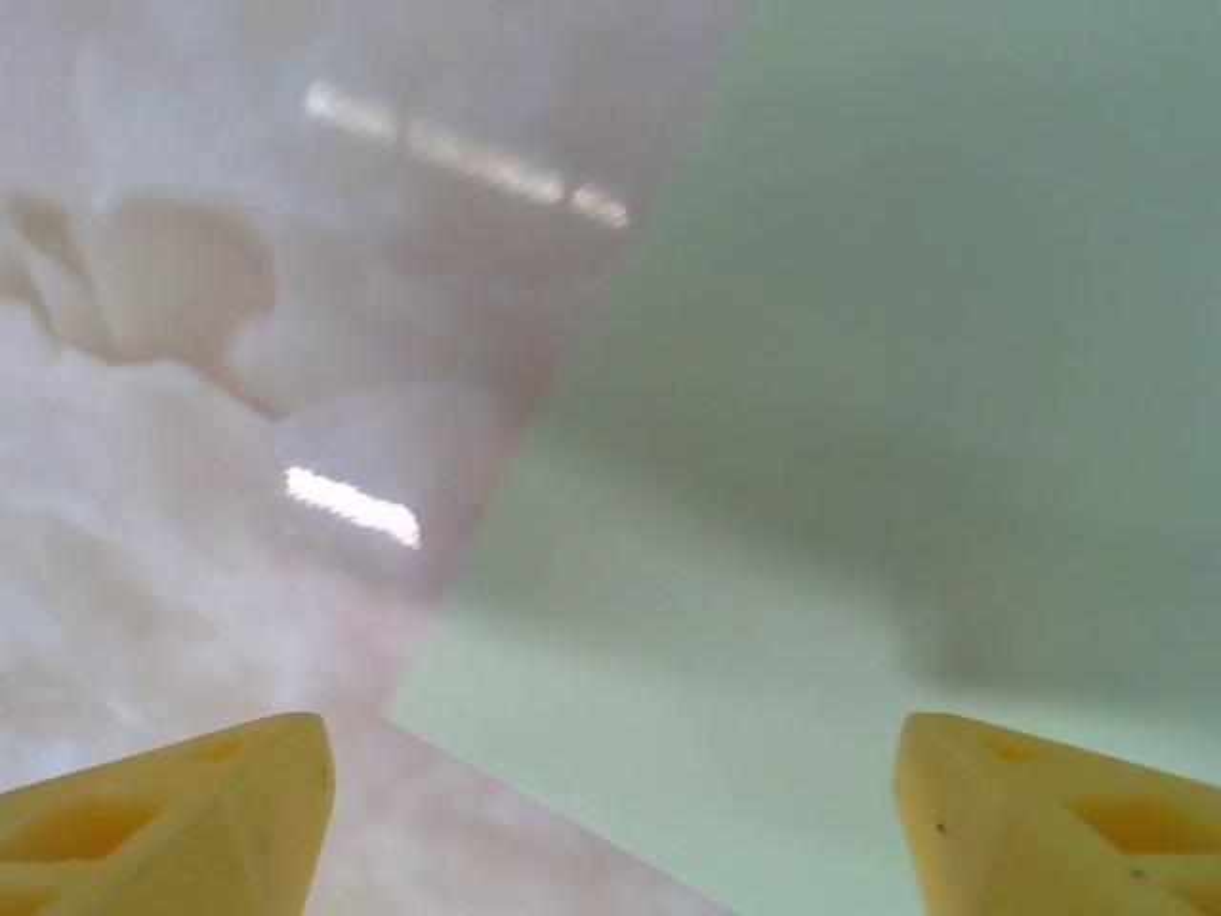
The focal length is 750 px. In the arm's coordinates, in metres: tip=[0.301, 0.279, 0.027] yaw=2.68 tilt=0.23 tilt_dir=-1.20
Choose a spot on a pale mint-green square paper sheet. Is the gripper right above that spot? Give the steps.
Pale mint-green square paper sheet: at (870, 333)
Where the gripper would land: (636, 667)
Error right in the picture ≈ 0.029 m
Error up in the picture ≈ 0.050 m
Picture right, in the arm's axes = (cos(yaw), sin(yaw)) = (cos(2.68), sin(2.68)) = (-0.895, 0.445)
Picture up, in the arm's axes = (-sin(yaw), cos(yaw)) = (-0.445, -0.895)
Move = error right × picture right + error up × picture up = 0.029 × (-0.895, 0.445) + 0.050 × (-0.445, -0.895) = (-0.048, -0.032) m
Target = tip + move = (0.301, 0.279) + (-0.048, -0.032) = (0.253, 0.247) m
Distance to move = √((-0.048)² + (-0.032)²) = 0.058 m
Lined up (within 0.02 m)? 0.058 ≥ 0.02, so no
